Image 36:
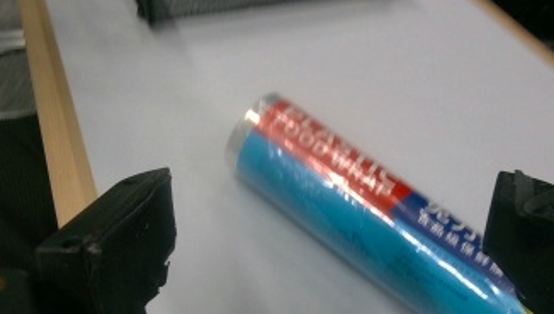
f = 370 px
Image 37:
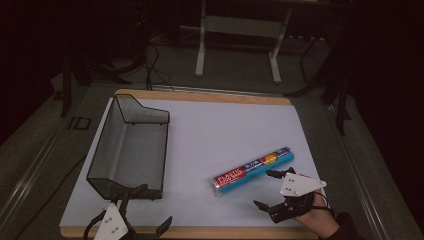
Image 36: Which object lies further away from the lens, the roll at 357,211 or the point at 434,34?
The point at 434,34, by depth.
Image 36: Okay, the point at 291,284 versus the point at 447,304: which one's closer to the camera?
Pretty sure it's the point at 447,304.
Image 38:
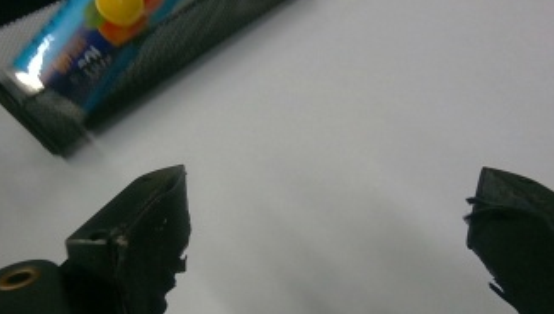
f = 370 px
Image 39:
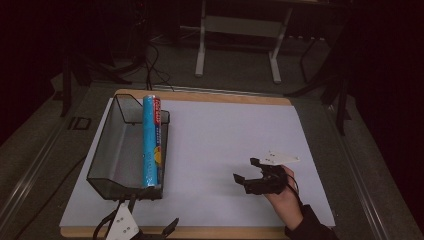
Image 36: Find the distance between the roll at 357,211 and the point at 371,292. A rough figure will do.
64 mm or so.
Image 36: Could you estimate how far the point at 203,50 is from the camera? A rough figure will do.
Estimated at 344 mm.
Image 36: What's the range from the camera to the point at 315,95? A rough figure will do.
Maybe 334 mm.
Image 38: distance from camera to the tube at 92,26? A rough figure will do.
Estimated at 281 mm.
